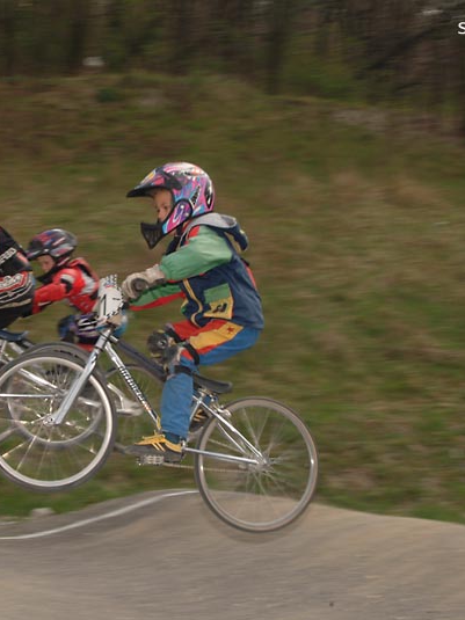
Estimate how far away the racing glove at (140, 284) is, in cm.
453.0
